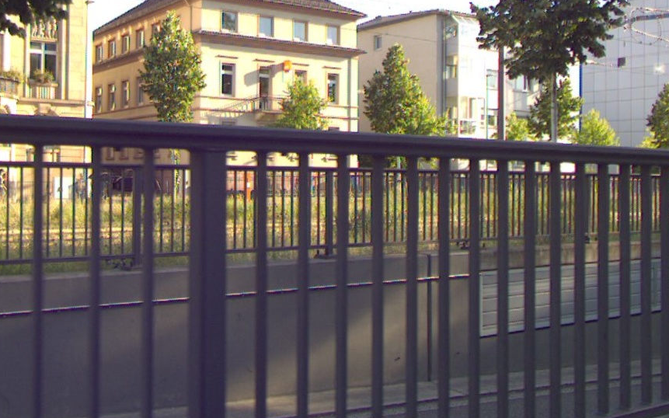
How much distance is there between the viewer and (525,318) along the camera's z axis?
1106 cm

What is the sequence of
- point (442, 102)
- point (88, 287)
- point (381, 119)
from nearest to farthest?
1. point (88, 287)
2. point (381, 119)
3. point (442, 102)

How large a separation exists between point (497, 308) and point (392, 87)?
67.6 ft

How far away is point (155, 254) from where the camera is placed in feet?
26.2

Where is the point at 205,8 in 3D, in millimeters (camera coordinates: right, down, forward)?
(-8075, -12068, 46972)

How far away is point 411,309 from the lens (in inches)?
374

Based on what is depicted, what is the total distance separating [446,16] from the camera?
6078cm

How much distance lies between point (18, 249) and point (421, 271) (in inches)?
192

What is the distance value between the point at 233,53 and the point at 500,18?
36083mm

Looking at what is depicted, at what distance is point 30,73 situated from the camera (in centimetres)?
4010

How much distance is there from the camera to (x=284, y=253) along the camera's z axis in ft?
28.6

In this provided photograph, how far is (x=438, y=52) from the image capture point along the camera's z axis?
198 ft

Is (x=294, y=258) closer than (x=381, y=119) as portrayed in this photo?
Yes

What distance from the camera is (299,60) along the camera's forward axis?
51892 mm

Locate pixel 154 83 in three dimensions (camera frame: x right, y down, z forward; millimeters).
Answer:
(-5812, -3884, 24043)

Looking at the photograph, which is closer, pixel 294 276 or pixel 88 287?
pixel 88 287

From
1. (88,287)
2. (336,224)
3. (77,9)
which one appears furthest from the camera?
(77,9)

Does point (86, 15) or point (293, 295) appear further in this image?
point (86, 15)

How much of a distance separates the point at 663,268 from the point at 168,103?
73.5ft

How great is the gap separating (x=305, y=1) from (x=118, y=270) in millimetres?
46502

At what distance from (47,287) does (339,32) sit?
49145 millimetres

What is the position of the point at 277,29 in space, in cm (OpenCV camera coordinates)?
(-383, -1152, 5055)

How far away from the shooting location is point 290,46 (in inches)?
2021
